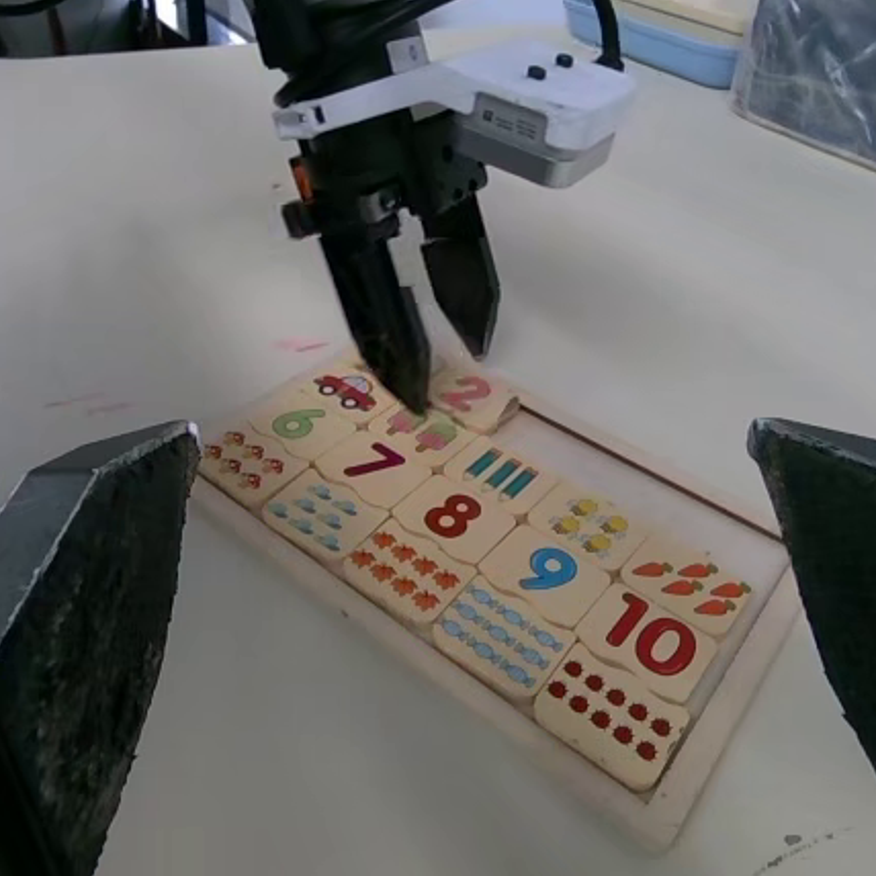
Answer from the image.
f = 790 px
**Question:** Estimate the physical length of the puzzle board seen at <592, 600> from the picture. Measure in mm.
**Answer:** 195

